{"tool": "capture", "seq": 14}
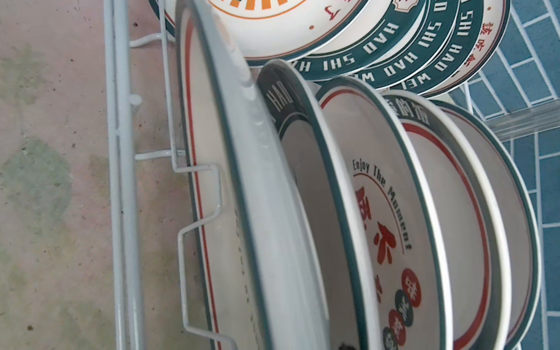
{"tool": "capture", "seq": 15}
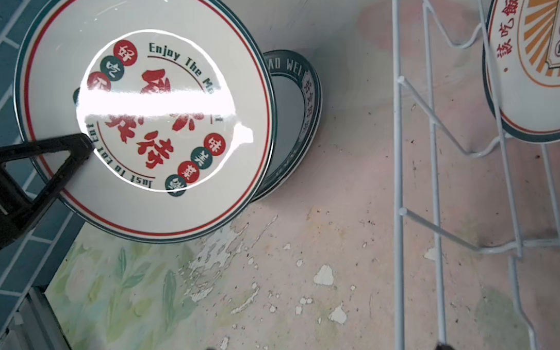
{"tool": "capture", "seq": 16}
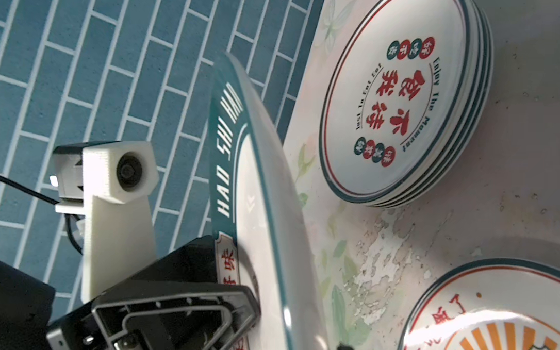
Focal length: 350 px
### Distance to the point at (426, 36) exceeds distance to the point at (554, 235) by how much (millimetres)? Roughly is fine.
by 100 mm

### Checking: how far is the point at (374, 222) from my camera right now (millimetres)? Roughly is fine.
I'd estimate 351 mm.

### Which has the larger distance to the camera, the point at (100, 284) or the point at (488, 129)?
The point at (488, 129).

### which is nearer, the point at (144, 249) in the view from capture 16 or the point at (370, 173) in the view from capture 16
The point at (144, 249) in the view from capture 16 is nearer the lens.

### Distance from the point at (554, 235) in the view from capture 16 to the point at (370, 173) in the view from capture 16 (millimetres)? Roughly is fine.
Estimated: 150 mm.

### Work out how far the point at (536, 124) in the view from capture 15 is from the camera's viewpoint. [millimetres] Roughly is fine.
Depth: 213 mm.

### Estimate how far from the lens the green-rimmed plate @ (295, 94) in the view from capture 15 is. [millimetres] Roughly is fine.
About 432 mm.

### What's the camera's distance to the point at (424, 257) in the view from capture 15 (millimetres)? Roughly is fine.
It's about 274 mm away.

